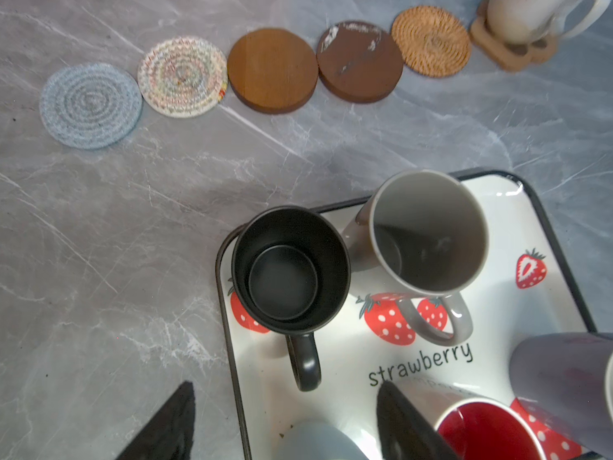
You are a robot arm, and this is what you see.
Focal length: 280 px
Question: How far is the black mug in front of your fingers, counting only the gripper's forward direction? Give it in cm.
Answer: about 17.7 cm

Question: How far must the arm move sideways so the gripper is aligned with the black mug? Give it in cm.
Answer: right by 0.6 cm

